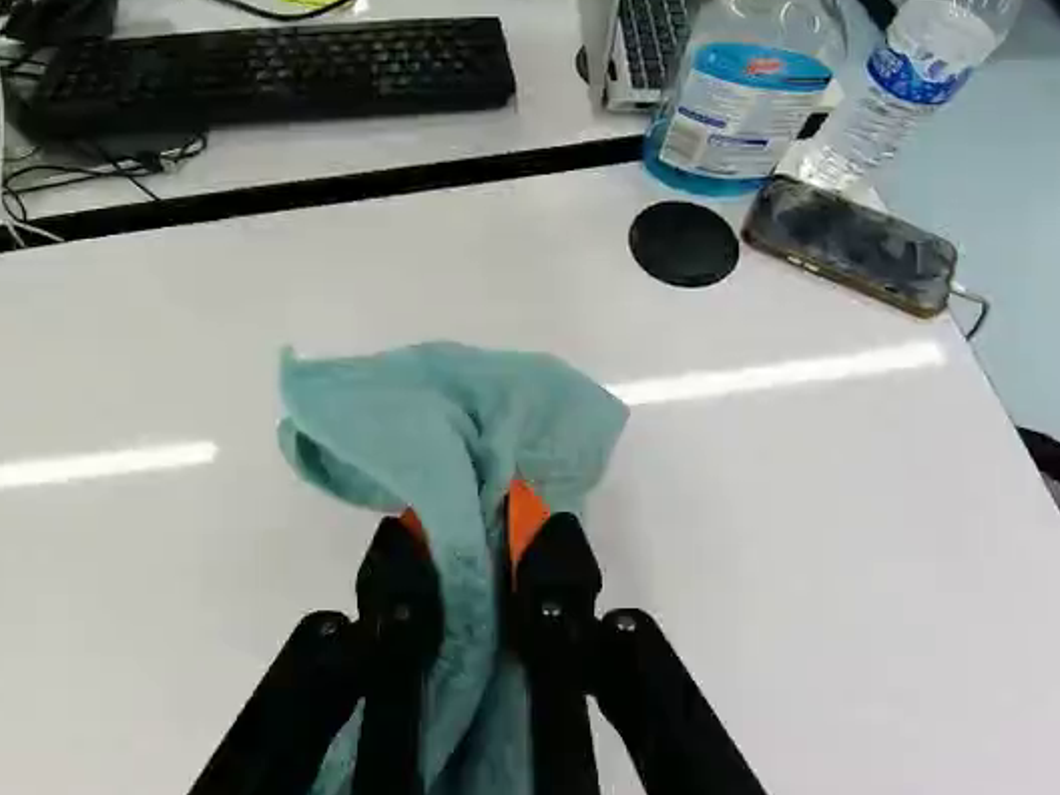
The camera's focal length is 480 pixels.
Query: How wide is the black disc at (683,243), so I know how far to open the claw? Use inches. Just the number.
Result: 3.5
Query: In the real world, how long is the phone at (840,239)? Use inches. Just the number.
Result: 6.4
